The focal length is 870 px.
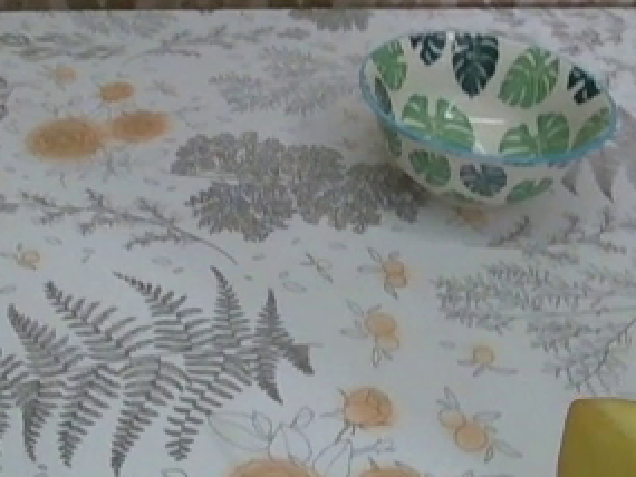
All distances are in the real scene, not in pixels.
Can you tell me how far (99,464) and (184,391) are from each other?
4.4 centimetres

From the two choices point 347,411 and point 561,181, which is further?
point 561,181

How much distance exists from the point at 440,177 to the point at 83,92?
0.22 metres

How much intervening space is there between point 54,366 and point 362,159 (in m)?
0.20

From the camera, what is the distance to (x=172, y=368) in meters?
0.35

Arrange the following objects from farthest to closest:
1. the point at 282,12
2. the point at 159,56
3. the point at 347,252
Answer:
the point at 282,12, the point at 159,56, the point at 347,252

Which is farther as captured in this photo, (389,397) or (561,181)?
(561,181)

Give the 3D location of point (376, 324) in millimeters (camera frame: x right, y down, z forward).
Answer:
(24, 35, 378)

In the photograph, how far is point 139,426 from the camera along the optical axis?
32.4 centimetres

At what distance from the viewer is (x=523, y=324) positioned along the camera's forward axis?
0.39 metres

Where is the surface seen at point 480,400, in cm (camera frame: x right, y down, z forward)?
(6.2, 6.1, 35.3)

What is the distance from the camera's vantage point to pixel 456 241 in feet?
1.40

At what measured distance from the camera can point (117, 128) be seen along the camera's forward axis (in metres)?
0.47

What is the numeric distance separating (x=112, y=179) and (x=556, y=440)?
0.24m

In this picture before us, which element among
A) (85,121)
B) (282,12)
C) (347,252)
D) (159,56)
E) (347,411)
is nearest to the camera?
(347,411)

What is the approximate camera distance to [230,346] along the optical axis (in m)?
0.36

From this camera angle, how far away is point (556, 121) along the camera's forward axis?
0.46 meters

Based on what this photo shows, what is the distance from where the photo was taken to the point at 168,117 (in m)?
0.48

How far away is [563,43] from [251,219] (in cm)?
29.4

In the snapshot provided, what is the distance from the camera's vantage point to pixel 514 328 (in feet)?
1.26

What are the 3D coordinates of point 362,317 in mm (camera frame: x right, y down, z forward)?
(18, 33, 380)

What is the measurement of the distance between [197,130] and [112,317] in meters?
0.14

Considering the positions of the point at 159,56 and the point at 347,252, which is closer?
the point at 347,252
